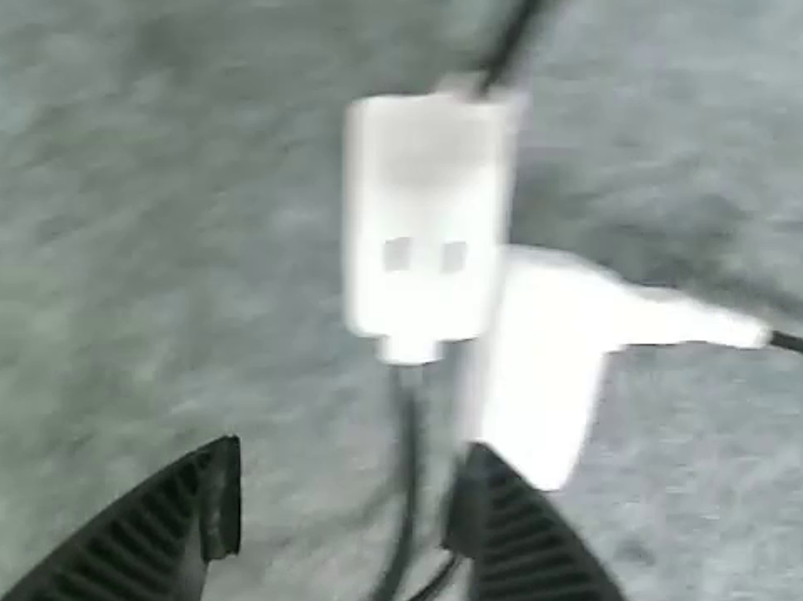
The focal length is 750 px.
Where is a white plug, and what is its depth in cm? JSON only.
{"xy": [431, 159], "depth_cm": 15.7}
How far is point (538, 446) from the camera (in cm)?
18.1
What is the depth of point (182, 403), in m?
0.187
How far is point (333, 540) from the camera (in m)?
0.197
